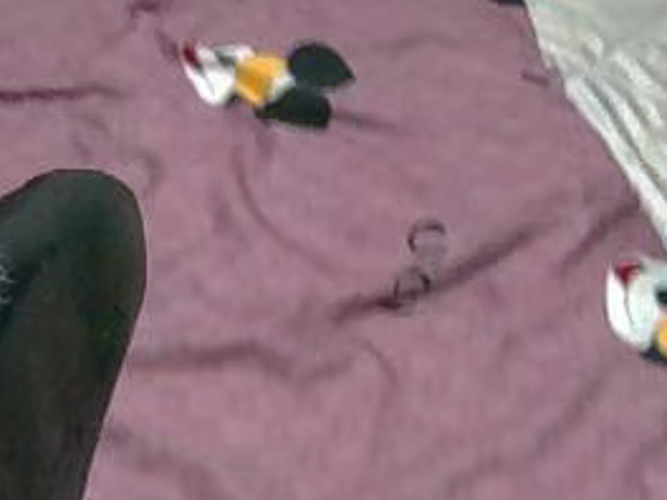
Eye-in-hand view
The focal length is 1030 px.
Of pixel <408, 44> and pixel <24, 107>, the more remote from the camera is pixel <408, 44>.
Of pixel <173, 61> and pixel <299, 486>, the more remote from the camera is pixel <173, 61>.
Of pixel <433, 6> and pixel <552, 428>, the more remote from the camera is pixel <433, 6>.
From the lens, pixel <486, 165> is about 65.6 cm away.
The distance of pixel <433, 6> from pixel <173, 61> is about 22.6 cm.
